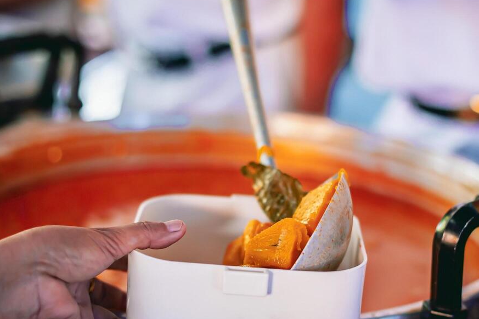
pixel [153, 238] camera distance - 0.67 meters
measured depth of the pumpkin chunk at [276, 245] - 0.64 meters
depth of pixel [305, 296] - 0.63 meters
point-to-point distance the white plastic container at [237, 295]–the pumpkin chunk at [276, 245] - 0.04 meters
